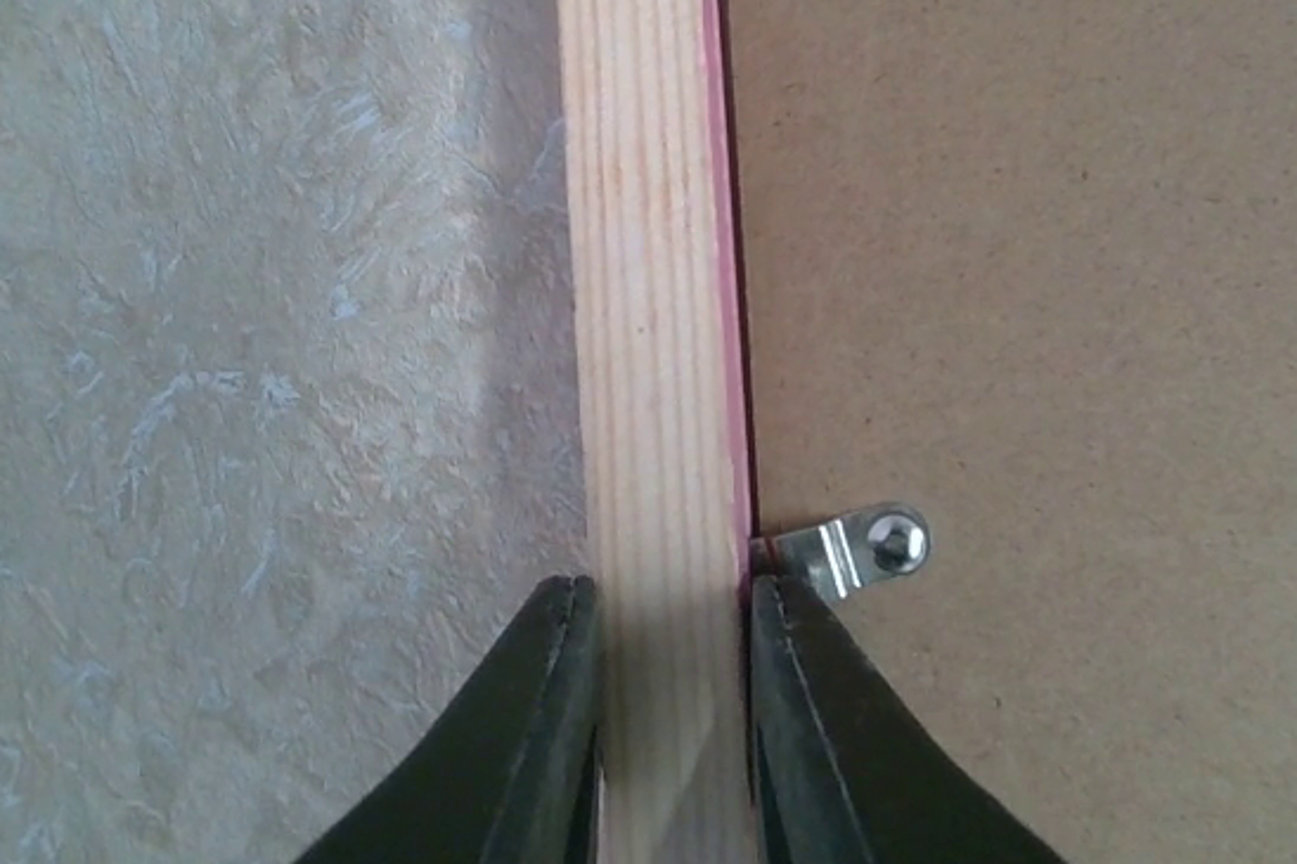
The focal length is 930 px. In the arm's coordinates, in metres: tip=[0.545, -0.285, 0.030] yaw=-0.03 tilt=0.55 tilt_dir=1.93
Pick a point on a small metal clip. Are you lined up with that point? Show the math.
Small metal clip: pixel (881, 540)
Where the gripper would land: (678, 633)
Error right in the picture ≈ 0.020 m
Error up in the picture ≈ 0.008 m
Picture right, in the arm's axes = (cos(yaw), sin(yaw)) = (cos(-0.03), sin(-0.03)) = (1.000, -0.030)
Picture up, in the arm's axes = (-sin(yaw), cos(yaw)) = (0.030, 1.000)
Move = error right × picture right + error up × picture up = 0.020 × (1.000, -0.030) + 0.008 × (0.030, 1.000) = (0.020, 0.007) m
Target = tip + move = (0.545, -0.285) + (0.020, 0.007) = (0.565, -0.278) m
Length of the move = √(0.020² + 0.007²) = 0.021 m
Lined up (within 0.02 m)? 0.021 ≥ 0.02, so no
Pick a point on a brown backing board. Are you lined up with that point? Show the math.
Brown backing board: pixel (1075, 1)
Where the gripper would land: (678, 633)
Error right in the picture ≈ 0.043 m
Error up in the picture ≈ 0.067 m
Picture right, in the arm's axes = (cos(yaw), sin(yaw)) = (cos(-0.03), sin(-0.03)) = (1.000, -0.030)
Picture up, in the arm's axes = (-sin(yaw), cos(yaw)) = (0.030, 1.000)
Move = error right × picture right + error up × picture up = 0.043 × (1.000, -0.030) + 0.067 × (0.030, 1.000) = (0.045, 0.066) m
Target = tip + move = (0.545, -0.285) + (0.045, 0.066) = (0.590, -0.219) m
Length of the move = √(0.045² + 0.066²) = 0.080 m
Lined up (within 0.02 m)? 0.080 ≥ 0.02, so no
